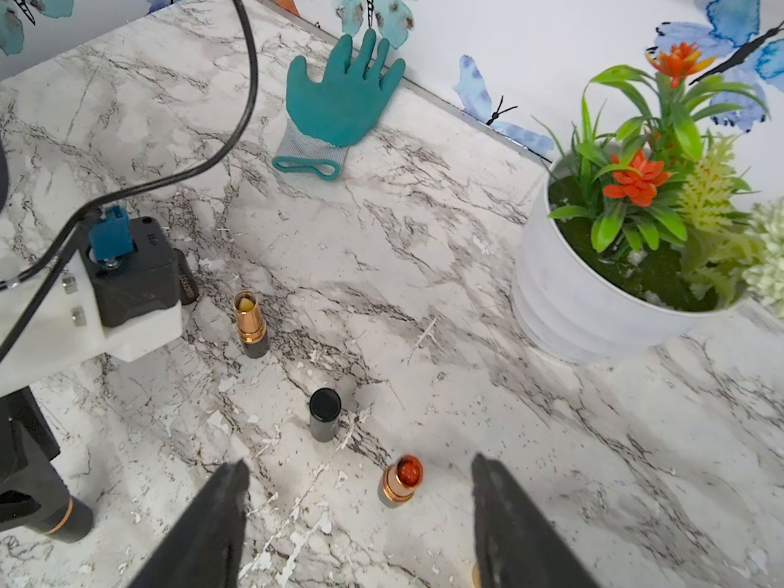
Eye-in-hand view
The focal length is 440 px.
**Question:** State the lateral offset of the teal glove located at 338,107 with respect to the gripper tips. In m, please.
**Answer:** 0.014 to the left

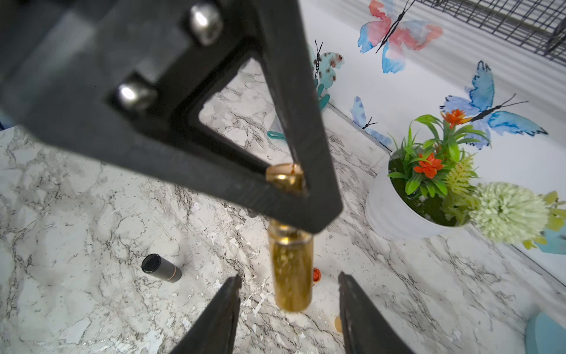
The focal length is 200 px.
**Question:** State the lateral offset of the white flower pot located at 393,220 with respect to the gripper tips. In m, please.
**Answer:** 0.157 to the right

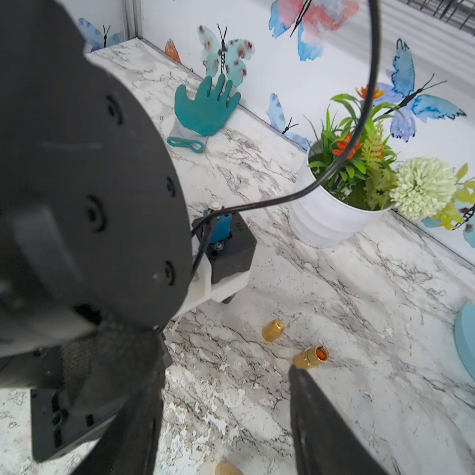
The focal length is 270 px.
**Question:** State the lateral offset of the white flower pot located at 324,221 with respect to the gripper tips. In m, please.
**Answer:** 0.136 to the right

